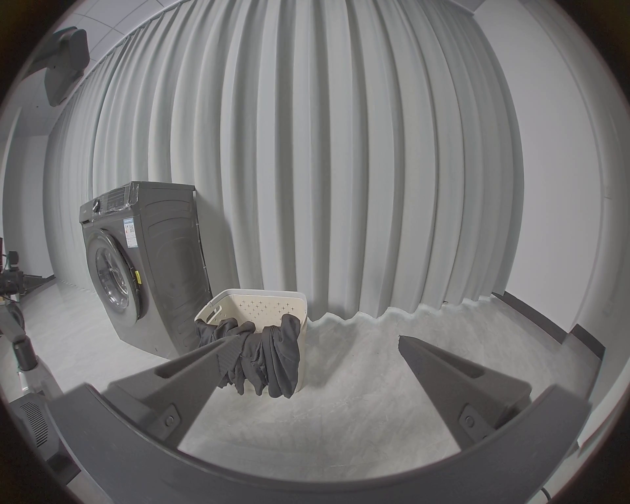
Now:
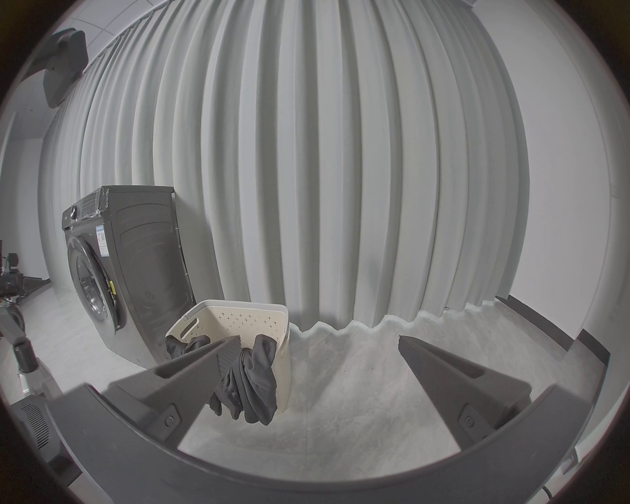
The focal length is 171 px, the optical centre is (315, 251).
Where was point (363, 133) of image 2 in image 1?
[370, 141]
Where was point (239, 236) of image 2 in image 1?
[256, 232]
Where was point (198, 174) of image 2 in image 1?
[217, 174]
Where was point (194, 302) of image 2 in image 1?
[212, 293]
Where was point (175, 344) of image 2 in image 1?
[205, 326]
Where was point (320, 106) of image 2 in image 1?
[332, 116]
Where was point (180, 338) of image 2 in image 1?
[207, 322]
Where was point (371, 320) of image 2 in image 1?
[376, 311]
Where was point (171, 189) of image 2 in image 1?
[192, 187]
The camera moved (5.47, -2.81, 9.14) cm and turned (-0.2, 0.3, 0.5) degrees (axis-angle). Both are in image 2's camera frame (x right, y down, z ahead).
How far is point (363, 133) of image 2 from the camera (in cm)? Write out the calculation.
Same point in image 1: (370, 141)
Lens distortion: too large to triangulate
Depth by eye: about 68.5 cm
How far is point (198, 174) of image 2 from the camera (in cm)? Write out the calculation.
Same point in image 1: (217, 174)
Lens distortion: too large to triangulate
Depth by eye: about 72.8 cm
